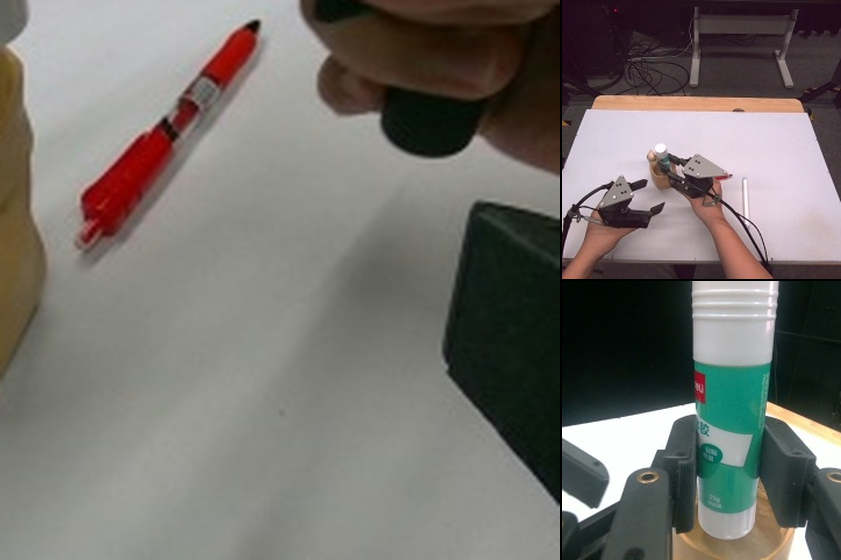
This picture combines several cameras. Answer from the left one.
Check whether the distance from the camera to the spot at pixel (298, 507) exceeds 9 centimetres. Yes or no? yes
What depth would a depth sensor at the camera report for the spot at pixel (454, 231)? 24.9 centimetres
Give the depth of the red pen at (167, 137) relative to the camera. 24.7 centimetres
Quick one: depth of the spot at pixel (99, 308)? 20.5 centimetres
